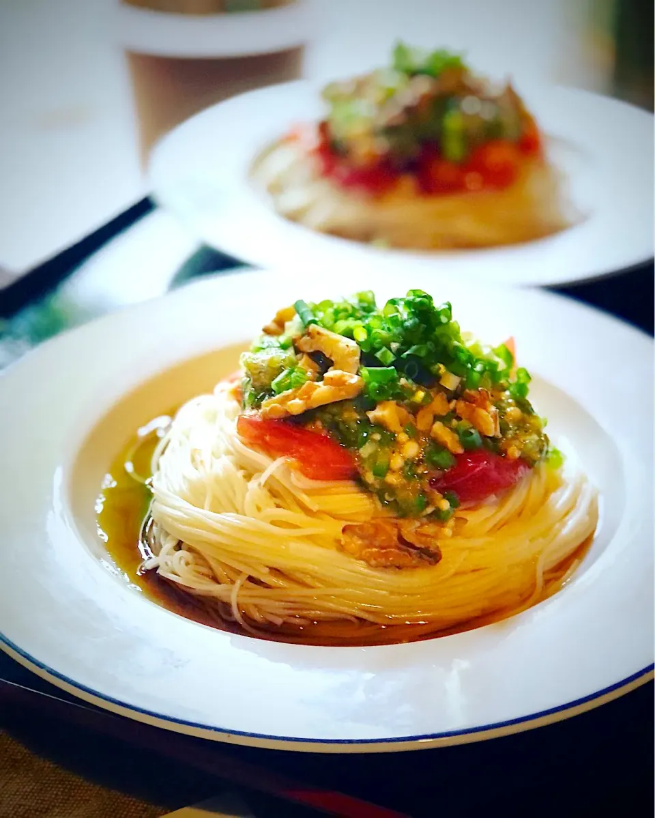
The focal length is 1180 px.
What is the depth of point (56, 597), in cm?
33.0
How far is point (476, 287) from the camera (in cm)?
46.0
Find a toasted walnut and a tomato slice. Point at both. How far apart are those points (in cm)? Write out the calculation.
Toasted walnut: at (313, 395), depth ≈ 35.5 cm
Tomato slice: at (299, 447), depth ≈ 36.7 cm
Difference in the image plane ≈ 1.7 cm
Depth difference = 36.7 − 35.5 = 1.2 cm
Straight-line distance = √(difference in the image plane² + depth difference²) = √(1.7² + 1.2²) = 2.1 cm
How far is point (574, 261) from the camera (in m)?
0.470
